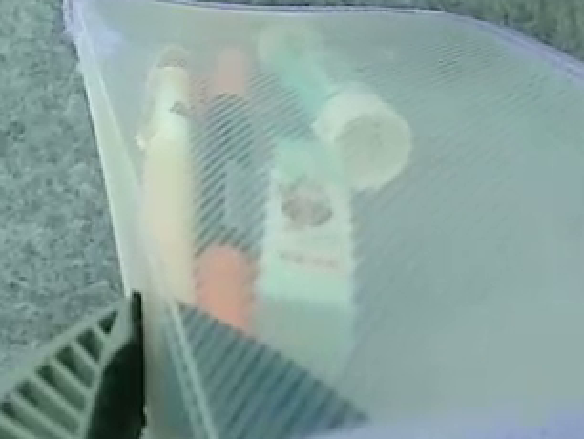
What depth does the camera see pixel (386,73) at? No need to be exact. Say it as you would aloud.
twenty-five centimetres
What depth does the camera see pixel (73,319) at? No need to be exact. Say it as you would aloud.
twenty-six centimetres
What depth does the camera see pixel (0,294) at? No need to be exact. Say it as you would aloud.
twenty-five centimetres
